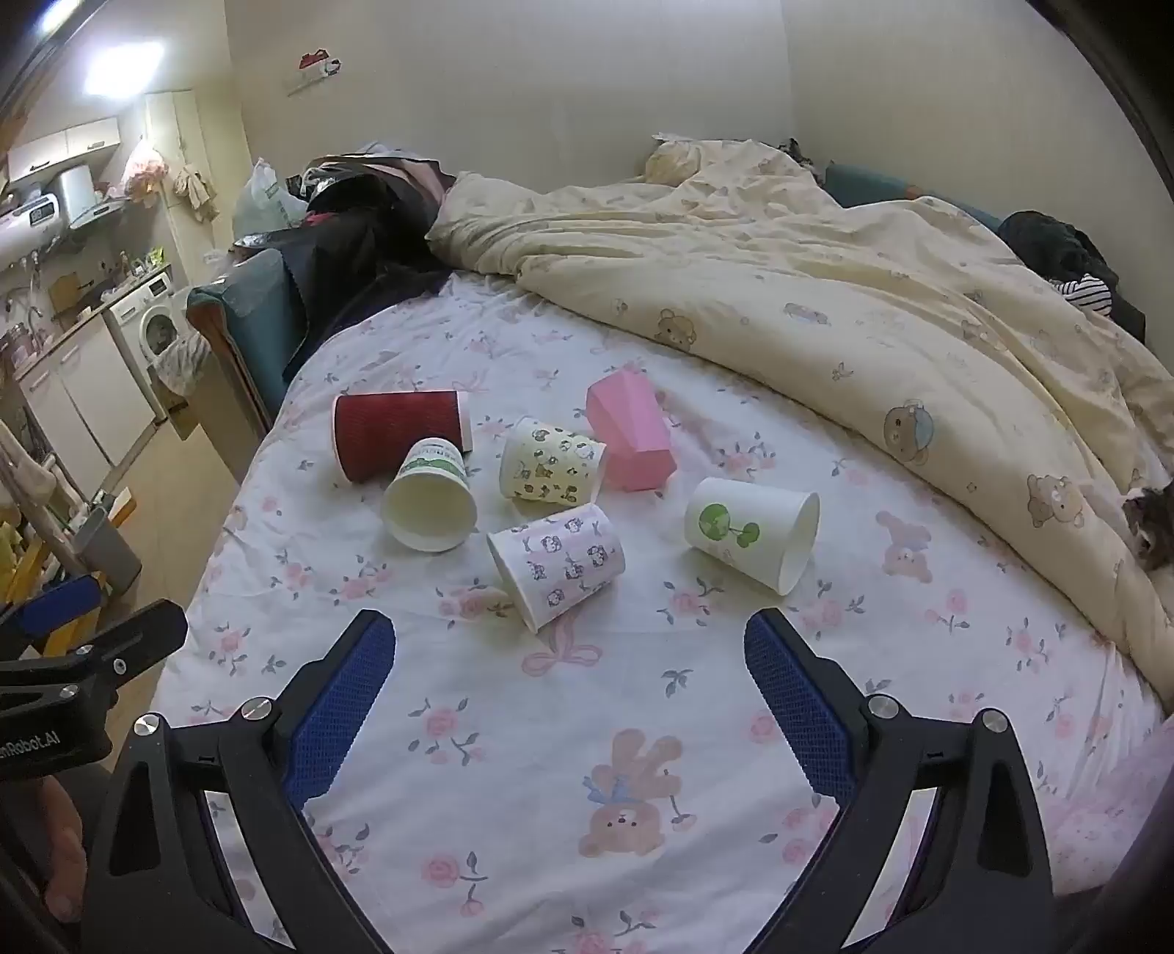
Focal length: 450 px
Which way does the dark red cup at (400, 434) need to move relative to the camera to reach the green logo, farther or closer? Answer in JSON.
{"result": "closer"}
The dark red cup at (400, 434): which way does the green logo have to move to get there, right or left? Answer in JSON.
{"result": "left"}
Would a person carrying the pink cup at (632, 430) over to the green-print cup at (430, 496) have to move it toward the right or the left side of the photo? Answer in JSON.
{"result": "left"}
